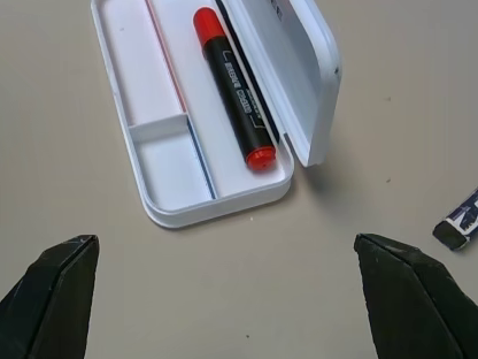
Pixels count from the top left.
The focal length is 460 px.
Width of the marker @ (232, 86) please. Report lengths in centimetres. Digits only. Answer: 1.7
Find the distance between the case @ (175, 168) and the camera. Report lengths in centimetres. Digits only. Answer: 26.3
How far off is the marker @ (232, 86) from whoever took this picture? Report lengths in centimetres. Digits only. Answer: 26.9
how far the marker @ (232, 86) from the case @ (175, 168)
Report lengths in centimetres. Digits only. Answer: 6.0
